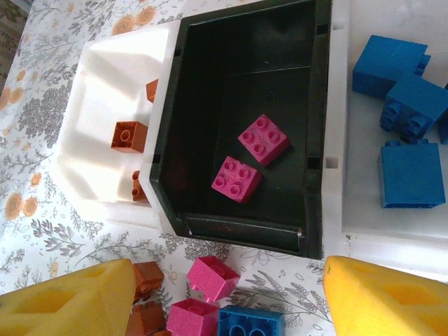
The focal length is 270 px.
Q: Which direction, right or left, would you tug the blue brick at (411, 181) to get it nearer the middle of the image?
A: left
Q: Facing the lens head-on, would the blue lego at (386, 59) be off to your right or left?
A: left
